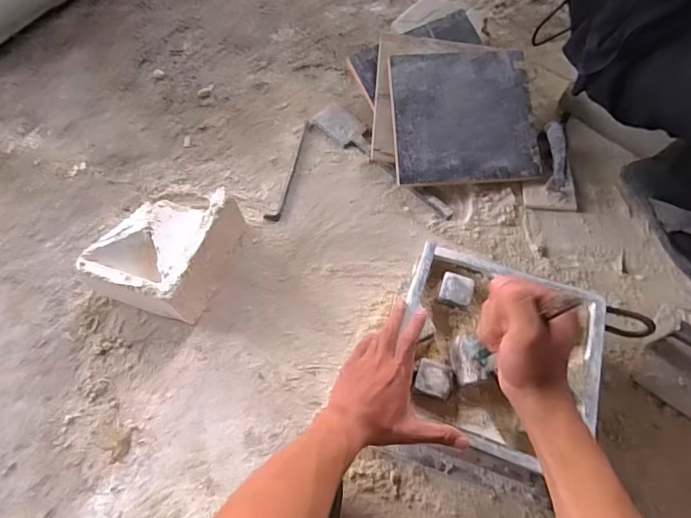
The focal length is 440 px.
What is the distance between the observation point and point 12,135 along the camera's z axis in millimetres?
859

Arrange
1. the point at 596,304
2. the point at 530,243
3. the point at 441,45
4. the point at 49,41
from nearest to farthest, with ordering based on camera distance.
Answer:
1. the point at 596,304
2. the point at 530,243
3. the point at 441,45
4. the point at 49,41

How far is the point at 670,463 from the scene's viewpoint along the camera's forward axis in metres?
0.593

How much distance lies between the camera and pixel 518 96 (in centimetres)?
79.9

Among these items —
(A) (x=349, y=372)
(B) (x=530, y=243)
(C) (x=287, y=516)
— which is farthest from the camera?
(B) (x=530, y=243)

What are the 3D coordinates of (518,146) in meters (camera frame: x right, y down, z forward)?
(0.299, -0.195, 0.779)

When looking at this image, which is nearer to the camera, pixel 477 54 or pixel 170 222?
pixel 170 222

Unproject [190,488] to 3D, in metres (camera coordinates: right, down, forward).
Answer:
(-0.201, 0.297, 0.556)

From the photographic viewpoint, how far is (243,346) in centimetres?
65.1

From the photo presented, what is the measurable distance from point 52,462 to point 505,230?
0.759 m

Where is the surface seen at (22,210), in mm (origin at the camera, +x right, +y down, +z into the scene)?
(-590, -88, 767)

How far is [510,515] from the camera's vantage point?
55.3 cm

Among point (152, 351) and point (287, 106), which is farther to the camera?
point (287, 106)

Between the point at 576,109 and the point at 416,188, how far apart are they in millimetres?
352

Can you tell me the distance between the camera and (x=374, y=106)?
81.1 centimetres

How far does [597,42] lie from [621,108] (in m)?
0.098

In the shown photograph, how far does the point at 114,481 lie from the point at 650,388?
737 mm

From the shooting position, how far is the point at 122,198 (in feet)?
2.593

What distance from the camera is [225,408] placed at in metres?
0.604

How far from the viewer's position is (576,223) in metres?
0.759

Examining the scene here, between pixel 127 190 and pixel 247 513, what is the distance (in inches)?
27.66

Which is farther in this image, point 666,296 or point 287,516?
point 666,296

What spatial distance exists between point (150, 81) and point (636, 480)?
3.601ft
